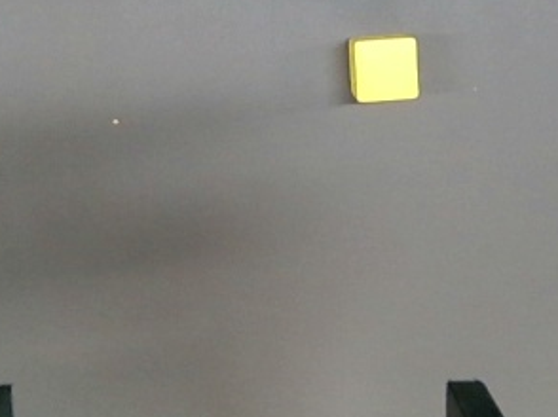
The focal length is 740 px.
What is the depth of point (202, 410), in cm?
69.4
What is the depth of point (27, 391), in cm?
69.0
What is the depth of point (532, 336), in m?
0.68
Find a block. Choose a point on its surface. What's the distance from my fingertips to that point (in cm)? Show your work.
Where the fingertips would meet: at (231, 397), depth ≈ 16.4 cm
Block: at (386, 71), depth ≈ 58.5 cm
Forward = object depth − fingertip depth = 58.5 − 16.4 = 42.1 cm
Right of the fingertips ≈ 9.5 cm
Down from the fingertips ≈ -10.7 cm
Distance = √(forward² + right² + down²) = √(42.1² + 9.5² + (-10.7)²) = 44.5 cm
